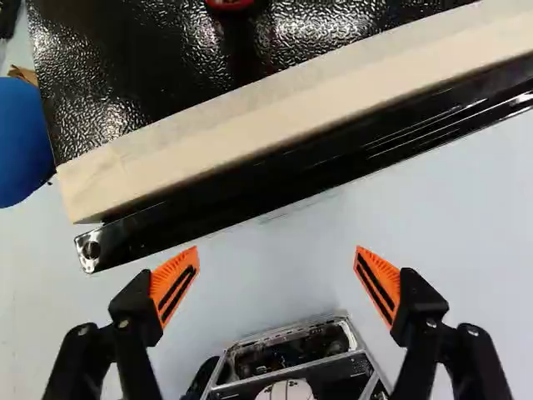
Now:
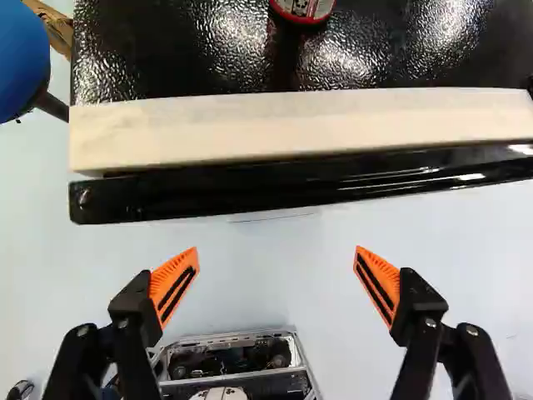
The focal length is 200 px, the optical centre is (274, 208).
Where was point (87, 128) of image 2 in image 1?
[74, 183]
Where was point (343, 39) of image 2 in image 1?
[289, 7]
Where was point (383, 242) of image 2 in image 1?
[422, 204]
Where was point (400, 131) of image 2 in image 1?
[380, 86]
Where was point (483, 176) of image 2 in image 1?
[502, 107]
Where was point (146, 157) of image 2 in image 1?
[128, 194]
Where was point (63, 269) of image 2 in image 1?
hidden
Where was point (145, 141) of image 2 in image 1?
[123, 179]
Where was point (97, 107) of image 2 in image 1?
[77, 161]
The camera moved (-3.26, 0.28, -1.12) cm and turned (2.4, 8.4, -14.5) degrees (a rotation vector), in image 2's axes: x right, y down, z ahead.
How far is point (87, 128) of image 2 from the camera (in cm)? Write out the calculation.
Same point in image 1: (74, 183)
Lens distortion: small
Without the rotation = (74, 183) rotated by (-2.4, -8.4, 14.5) degrees = (23, 126)
Parallax in x = 23 - 87 = -64 px
Pixels from centre = 23 - 274 = -251 px
Depth = (focal length × move right - pixels from centre × move ahead) / parallax = (200 × (-3.26) - (-251) × (-1.12)) / (-64) = (-652 - 281.12) / (-64) = -933.12 / (-64) = 14.6 cm
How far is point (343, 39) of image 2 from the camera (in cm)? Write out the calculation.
Same point in image 1: (289, 7)
Lens distortion: small
Without the rotation = (289, 7) rotated by (-2.4, -8.4, 14.5) degrees = (306, 32)
Parallax in x = 306 - 343 = -37 px
Pixels from centre = 306 - 274 = 32 px
Depth = (focal length × move right - pixels from centre × move ahead) / parallax = (200 × (-3.26) - 32 × (-1.12)) / (-37) = (-652 - (-35.84)) / (-37) = -616.16 / (-37) = 16.7 cm
